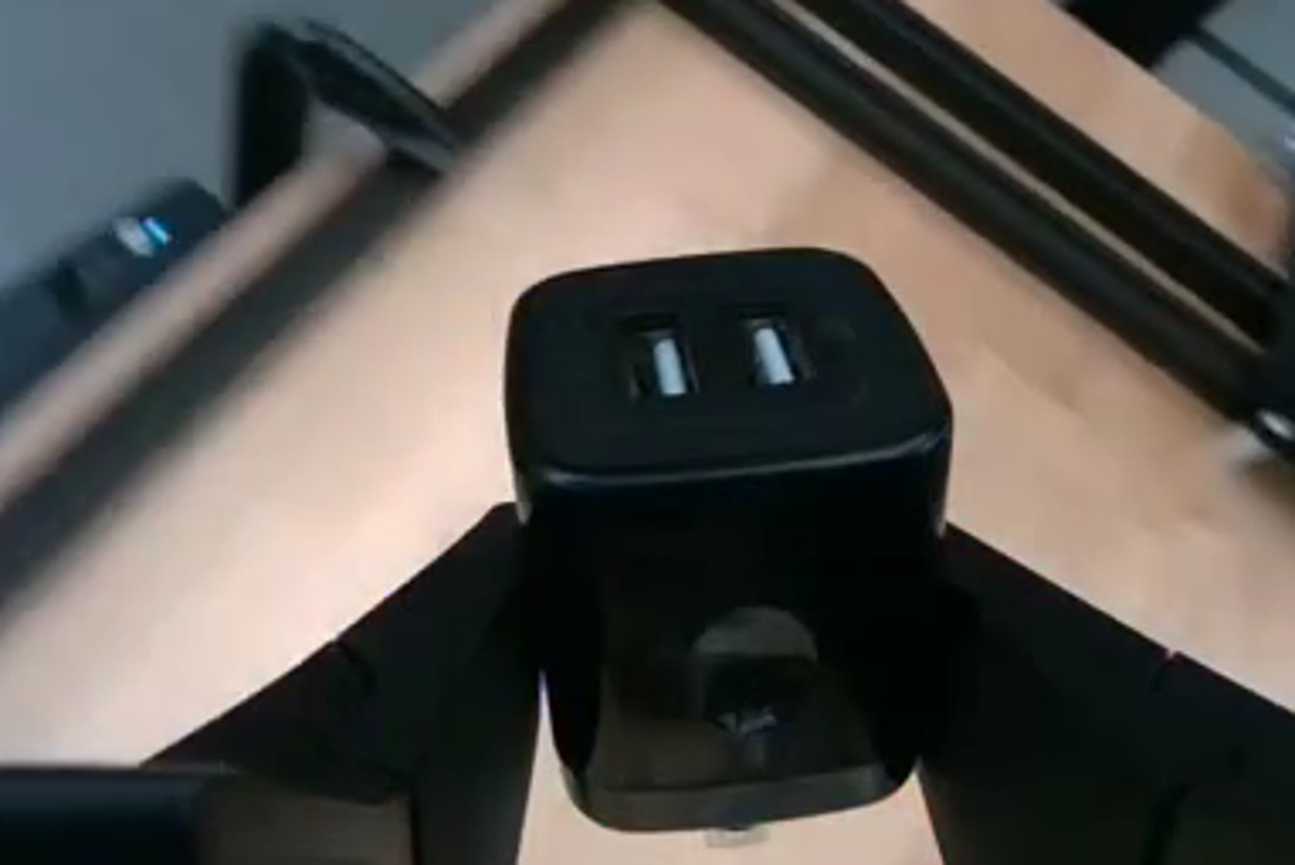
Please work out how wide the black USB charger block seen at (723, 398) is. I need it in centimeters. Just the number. 3.2
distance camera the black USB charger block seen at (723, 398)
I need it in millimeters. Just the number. 84
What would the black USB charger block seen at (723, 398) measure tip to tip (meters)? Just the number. 0.050
